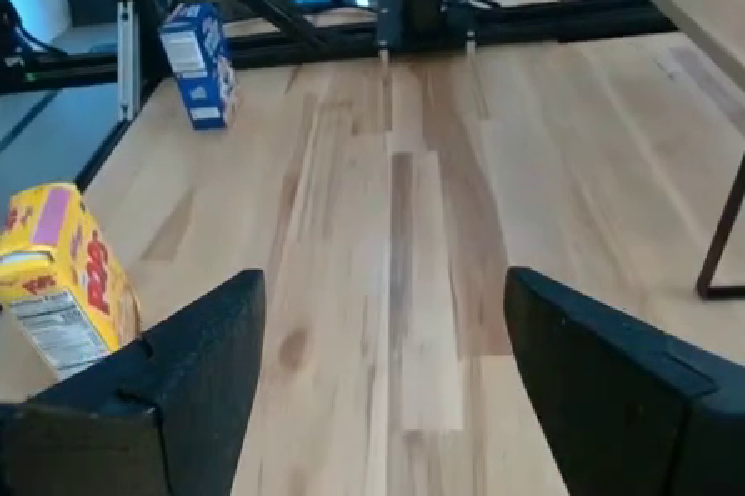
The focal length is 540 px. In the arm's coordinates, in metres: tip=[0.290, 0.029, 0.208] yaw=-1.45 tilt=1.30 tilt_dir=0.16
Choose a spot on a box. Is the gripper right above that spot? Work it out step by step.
Box: at (54, 277)
Where the gripper would land: below the picture
Gap right in the picture: about -0.185 m
Gap up in the picture: about 0.135 m
Picture right, in the arm's axes = (cos(yaw), sin(yaw)) = (cos(-1.45), sin(-1.45)) = (0.121, -0.993)
Picture up, in the arm's axes = (-sin(yaw), cos(yaw)) = (0.993, 0.121)
Move = gap right * picture right + gap up * picture up = -0.185 * (0.121, -0.993) + 0.135 * (0.993, 0.121) = (0.112, 0.200) m
Goal = tip + move = (0.290, 0.029) + (0.112, 0.200) = (0.402, 0.229) m
Length of the move = sqrt(0.112^2 + 0.200^2) = 0.229 m
Lined up (within 0.02 m)? 0.229 >= 0.02, so no
